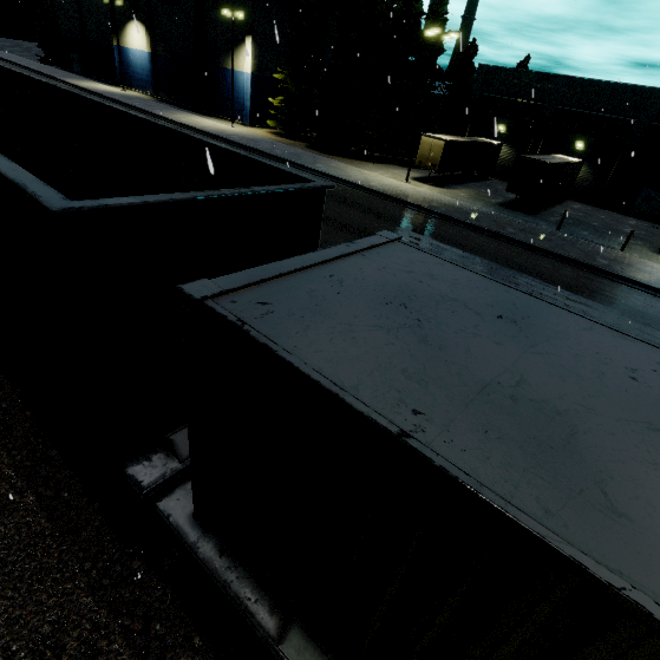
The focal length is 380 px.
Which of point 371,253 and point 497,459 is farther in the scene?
point 371,253

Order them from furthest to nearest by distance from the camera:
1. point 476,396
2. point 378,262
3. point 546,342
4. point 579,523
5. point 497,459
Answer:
point 378,262
point 546,342
point 476,396
point 497,459
point 579,523

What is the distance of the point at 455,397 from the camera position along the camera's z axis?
6.66ft

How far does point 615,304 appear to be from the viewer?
49.8 feet

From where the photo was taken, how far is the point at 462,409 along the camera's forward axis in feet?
6.43

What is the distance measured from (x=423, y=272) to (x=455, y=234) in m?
18.3

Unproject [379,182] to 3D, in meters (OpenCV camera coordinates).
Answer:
(3.72, -10.95, 27.53)

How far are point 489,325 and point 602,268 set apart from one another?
19952 millimetres

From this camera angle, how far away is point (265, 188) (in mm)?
4108

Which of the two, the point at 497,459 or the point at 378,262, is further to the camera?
the point at 378,262

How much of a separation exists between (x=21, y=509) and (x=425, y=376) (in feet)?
19.8

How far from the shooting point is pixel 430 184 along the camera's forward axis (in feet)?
102

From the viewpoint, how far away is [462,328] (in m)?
2.67

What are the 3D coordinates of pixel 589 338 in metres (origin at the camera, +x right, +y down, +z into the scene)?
(2.03, 0.06, 2.84)

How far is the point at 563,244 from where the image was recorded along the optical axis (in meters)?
20.8

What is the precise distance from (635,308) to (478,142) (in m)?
24.3

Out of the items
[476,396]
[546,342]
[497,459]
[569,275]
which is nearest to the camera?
[497,459]

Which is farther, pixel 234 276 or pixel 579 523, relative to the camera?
pixel 234 276

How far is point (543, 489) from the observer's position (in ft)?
5.26

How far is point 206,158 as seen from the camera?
6.06 meters

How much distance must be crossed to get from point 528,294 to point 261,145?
3415 centimetres

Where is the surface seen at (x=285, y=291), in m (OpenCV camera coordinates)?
(-0.32, -0.29, 2.76)

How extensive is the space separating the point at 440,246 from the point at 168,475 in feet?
54.2
